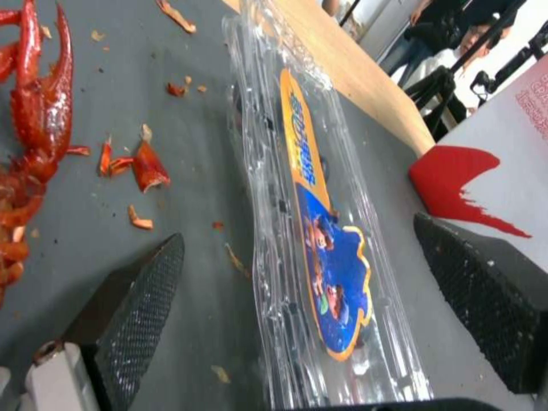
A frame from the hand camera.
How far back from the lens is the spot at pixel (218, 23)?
~9.9in
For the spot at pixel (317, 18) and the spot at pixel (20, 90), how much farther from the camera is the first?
~15.3in
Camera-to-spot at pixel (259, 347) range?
~5.4in
